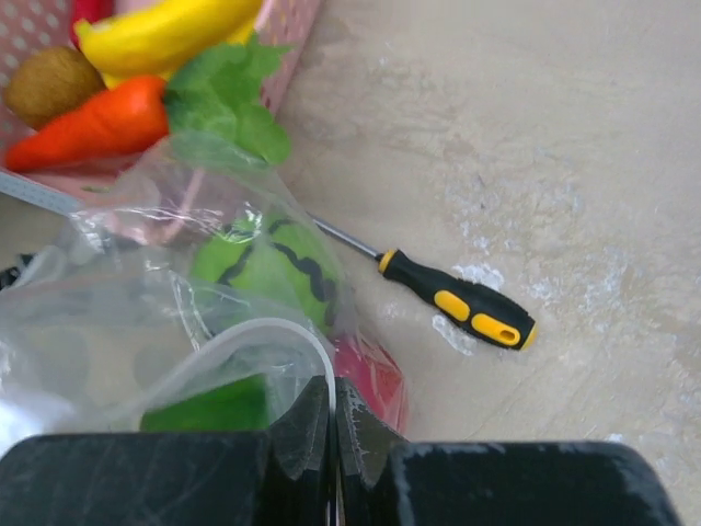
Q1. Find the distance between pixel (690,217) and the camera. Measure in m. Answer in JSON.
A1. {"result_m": 0.304}

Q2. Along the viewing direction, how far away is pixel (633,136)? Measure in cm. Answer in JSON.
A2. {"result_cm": 31.7}

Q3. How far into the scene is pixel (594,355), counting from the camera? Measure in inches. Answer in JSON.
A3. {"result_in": 11.8}

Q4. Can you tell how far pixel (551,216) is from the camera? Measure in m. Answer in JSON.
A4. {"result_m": 0.315}

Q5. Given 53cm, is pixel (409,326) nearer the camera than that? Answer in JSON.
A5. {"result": true}

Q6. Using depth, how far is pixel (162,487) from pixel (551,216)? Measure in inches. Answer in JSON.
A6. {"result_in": 12.7}

